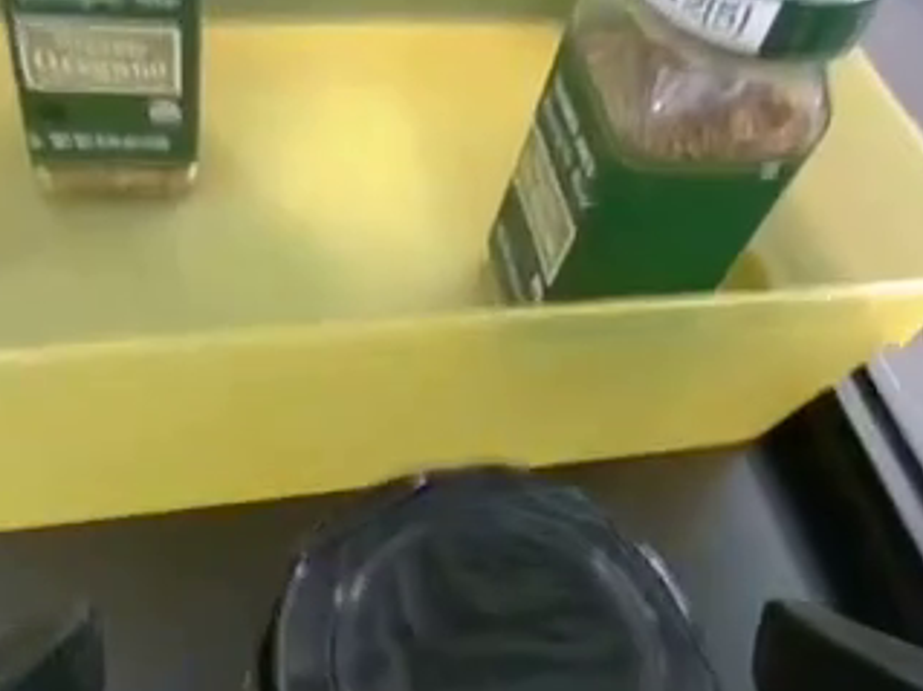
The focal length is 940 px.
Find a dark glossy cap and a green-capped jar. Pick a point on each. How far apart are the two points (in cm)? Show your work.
Dark glossy cap: pixel (487, 683), depth ≈ 8.6 cm
Green-capped jar: pixel (687, 102), depth ≈ 16.5 cm
Gap in the image plane ≈ 9.8 cm
Depth gap = 16.5 - 8.6 = 7.9 cm
Straight-line distance = √(gap in the image plane² + depth gap²) = √(9.8² + 7.9²) = 12.6 cm
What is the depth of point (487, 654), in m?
0.09
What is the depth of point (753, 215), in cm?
18.6
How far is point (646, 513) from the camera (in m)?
0.23
